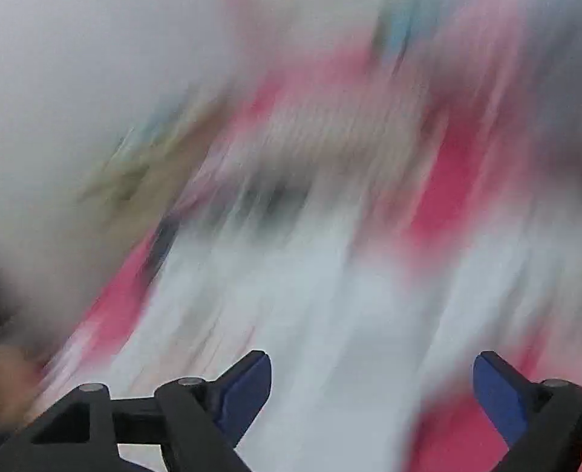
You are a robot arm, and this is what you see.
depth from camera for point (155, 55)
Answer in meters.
Approximately 1.476 m.
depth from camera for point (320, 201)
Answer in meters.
Approximately 0.558 m.
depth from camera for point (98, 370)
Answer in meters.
Approximately 0.540 m.
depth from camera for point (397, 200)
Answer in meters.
Approximately 0.524 m.
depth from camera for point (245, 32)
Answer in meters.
Approximately 1.286 m.
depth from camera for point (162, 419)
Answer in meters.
Approximately 0.087 m.
